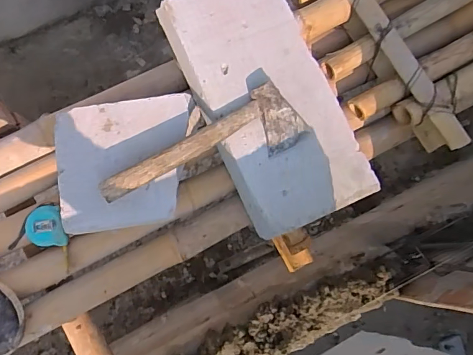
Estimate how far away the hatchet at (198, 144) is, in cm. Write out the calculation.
Edge pixels: (109, 202), (284, 97)
True size ≈ 30.9 cm
Size in the image = √((284 − 109)² + (202 − 97)²) = 204 px
Focal length ≈ 430 px
Distance from the camera = focal length × true size / size in the image = 430 × 30.9 / 204 = 65.1 cm
